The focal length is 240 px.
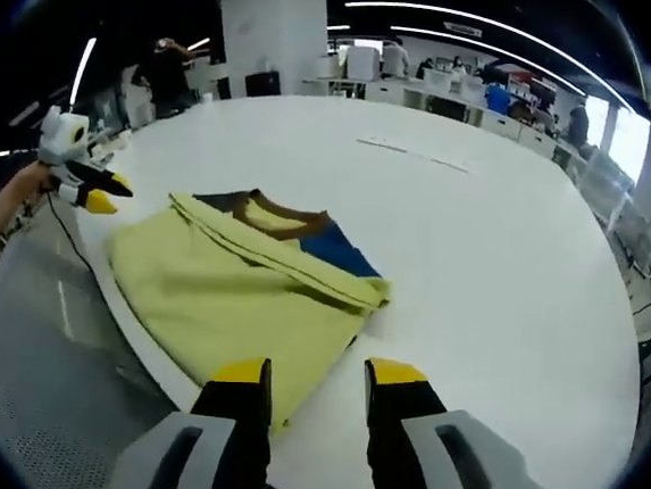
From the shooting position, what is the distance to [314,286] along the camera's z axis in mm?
203

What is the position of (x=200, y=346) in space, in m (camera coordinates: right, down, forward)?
(-0.108, 0.087, 0.174)

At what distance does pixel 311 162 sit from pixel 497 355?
42.1cm

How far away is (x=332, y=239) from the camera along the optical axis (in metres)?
0.27

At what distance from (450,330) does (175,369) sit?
24.8 cm

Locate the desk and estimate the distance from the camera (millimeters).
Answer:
(494, 266), 240 millimeters

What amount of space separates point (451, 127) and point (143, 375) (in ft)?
3.30

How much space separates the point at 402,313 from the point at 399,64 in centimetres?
443.9

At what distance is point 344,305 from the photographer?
0.20 metres

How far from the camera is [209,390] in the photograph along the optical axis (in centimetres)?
7.0

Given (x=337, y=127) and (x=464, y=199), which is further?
(x=337, y=127)

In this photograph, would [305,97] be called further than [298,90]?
No

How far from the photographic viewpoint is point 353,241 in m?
0.28

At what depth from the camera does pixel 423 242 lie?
0.27 m

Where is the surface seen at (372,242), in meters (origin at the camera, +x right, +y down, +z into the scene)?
(0.053, -0.002, 0.274)

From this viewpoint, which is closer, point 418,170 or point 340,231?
point 340,231

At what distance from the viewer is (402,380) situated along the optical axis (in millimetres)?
78

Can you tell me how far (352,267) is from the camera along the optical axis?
0.24 m
